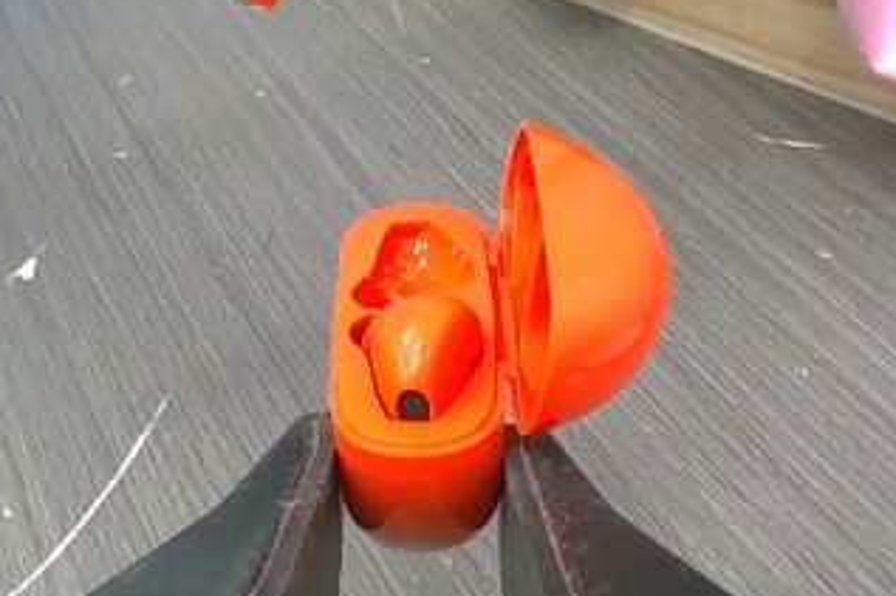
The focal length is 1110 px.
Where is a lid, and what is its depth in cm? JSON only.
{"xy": [580, 244], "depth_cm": 12.1}
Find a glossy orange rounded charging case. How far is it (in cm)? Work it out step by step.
Position in the image: (467, 334)
Endpoints: (339, 453), (621, 176)
Size in pixels = √((621 − 339)² + (453 − 176)²) = 395 px
Real size ≈ 4.5 cm
Depth = focal length × real size / size in pixels = 1110 × 4.5 / 395 = 12.6 cm
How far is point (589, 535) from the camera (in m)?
0.100
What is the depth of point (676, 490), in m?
0.319
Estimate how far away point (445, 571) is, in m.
0.309
